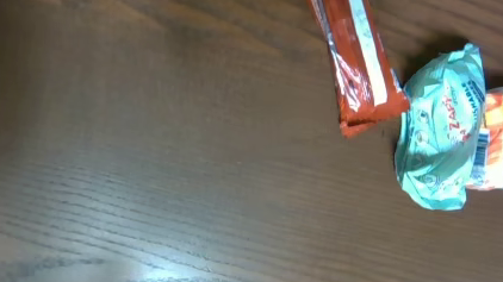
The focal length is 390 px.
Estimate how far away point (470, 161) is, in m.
0.273
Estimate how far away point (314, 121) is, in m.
0.301
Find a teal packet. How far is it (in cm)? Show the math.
Pixel: (446, 86)
Edges: (427, 207), (451, 53)
Apparent span = sqrt((451 - 427)**2 + (207 - 53)**2) = 156 px
Actual span ~ 11.3 cm
Depth = focal length * actual span / apparent span = 390 * 11.3 / 156 = 28.2 cm
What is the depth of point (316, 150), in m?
0.306
